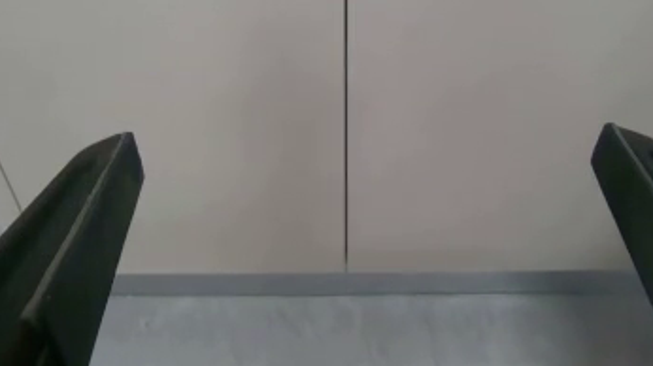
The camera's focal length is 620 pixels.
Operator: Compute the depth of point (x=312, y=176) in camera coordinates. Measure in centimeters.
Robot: 73.9 cm
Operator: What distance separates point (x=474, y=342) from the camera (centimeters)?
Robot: 88.6 cm
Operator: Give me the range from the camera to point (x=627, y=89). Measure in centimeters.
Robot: 65.6 cm
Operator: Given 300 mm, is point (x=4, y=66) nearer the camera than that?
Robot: no
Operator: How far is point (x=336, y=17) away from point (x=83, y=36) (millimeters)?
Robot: 256 mm
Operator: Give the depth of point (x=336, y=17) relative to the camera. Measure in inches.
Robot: 23.8 in
